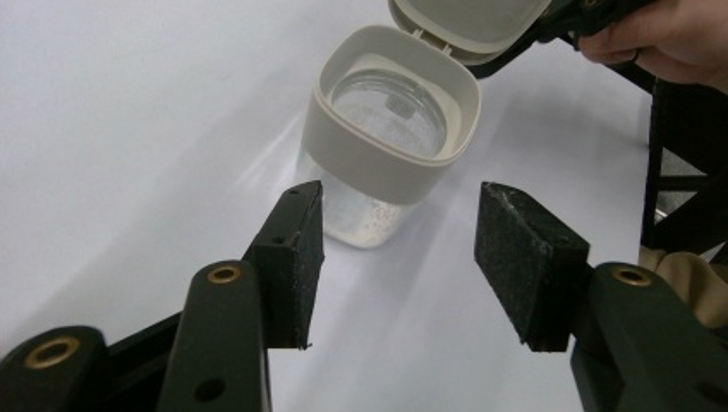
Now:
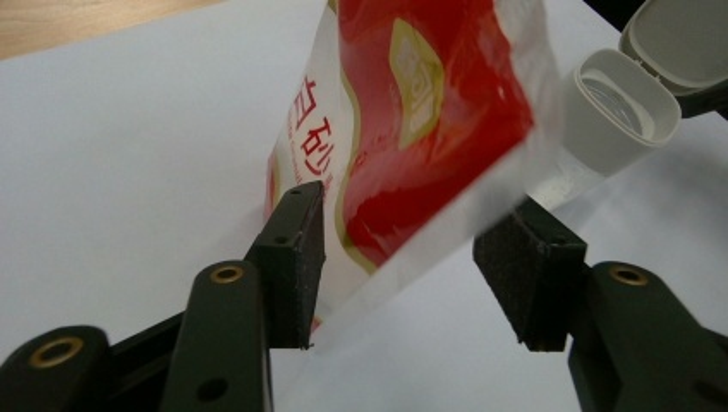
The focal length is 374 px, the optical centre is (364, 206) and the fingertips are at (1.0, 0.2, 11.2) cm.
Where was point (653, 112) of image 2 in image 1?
[454, 93]
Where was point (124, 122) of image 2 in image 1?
out of view
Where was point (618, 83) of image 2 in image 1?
[404, 63]
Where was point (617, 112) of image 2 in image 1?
[413, 107]
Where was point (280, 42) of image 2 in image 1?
out of view
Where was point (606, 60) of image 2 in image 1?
[381, 41]
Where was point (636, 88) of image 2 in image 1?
[426, 67]
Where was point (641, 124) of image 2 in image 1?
[443, 112]
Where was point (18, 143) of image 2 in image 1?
out of view
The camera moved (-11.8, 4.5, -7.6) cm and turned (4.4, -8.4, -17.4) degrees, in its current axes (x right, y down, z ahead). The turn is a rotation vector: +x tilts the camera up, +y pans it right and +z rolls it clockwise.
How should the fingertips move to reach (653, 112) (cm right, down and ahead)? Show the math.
Match in image 1: (454, 93)
Lens distortion: small
Corrected for the turn = (454, 93) rotated by (-4.4, 8.4, 17.4) degrees = (539, 160)
Parallax in x = 539 - 653 = -114 px
Pixels from centre = 539 - 364 = 175 px
Depth = (focal length * move right - pixels from centre * move ahead) / parallax = (374 * (-11.8) - 175 * (-7.6)) / (-114) = (-4413.2 - (-1330)) / (-114) = -3083.2 / (-114) = 27.0 cm
Right of the camera: about 21.1 cm
Down from the camera: about -6.9 cm
Offset = (right, down, depth) - fingertips = (21.1, -6.9, 27.0) - (1.0, 0.2, 11.2) = (20.1, -7.1, 15.8) cm
Between the fingers? no
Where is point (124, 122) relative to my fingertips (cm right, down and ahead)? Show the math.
Match in image 1: out of view, so can't triangulate
Estimated depth: about 24.8 cm
Right of the camera: about -16.1 cm
Down from the camera: about -5.6 cm
Offset = (right, down, depth) - fingertips = (-16.1, -5.6, 24.8) - (1.0, 0.2, 11.2) = (-17.1, -5.8, 13.6) cm
Between the fingers? no
